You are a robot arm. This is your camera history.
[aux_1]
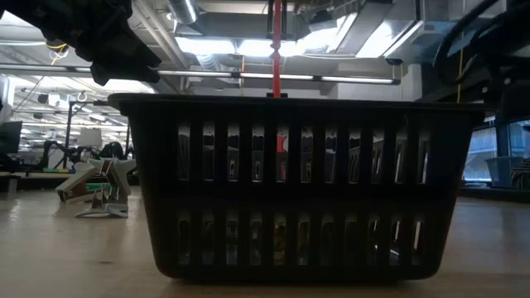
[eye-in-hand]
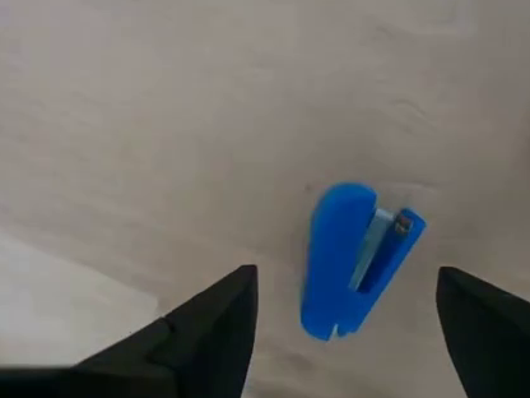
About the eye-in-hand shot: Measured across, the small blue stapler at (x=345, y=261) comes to 0.023 metres.
